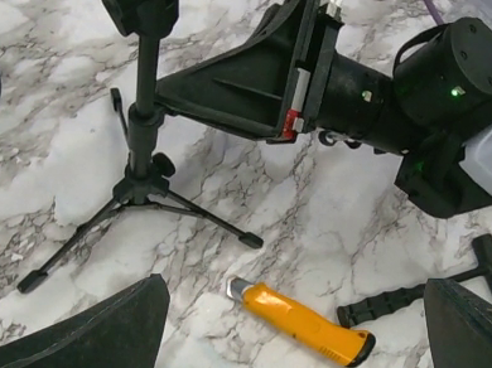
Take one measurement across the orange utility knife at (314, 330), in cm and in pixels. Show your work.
True size ≈ 13.9 cm
Endpoints: (228, 290), (369, 355)
Size in the image = sqrt((369 - 228)^2 + (355 - 290)^2) = 155 px
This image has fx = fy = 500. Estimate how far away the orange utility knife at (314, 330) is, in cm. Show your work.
Distance from the camera = focal length * true size / size in the image = 500 * 13.9 / 155 = 44.8 cm
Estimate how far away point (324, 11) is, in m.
0.32
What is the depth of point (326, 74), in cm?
33.5
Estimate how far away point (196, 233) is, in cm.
44.9
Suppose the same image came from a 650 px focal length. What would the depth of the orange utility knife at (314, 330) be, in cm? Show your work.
Distance from the camera = focal length * true size / size in the image = 650 * 13.9 / 155 = 58.3 cm
